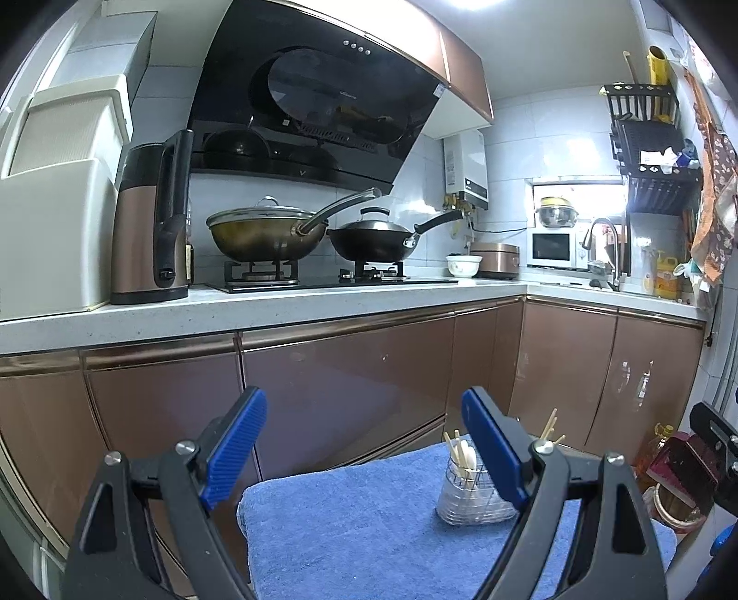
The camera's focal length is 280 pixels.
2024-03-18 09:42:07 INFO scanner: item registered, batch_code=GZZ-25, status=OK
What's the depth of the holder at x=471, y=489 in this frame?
The holder at x=471, y=489 sits about 0.326 metres away.
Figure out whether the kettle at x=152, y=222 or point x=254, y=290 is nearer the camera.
The kettle at x=152, y=222, it seems.
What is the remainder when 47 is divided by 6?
5
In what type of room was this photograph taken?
A kitchen
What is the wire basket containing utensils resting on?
The wire basket is resting on a surface covered with a blue cloth.
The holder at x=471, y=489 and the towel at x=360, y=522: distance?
I'd say 0.185 metres.
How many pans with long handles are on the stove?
There are two pans with long handles on the stove.
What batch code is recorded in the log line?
GZZ-25
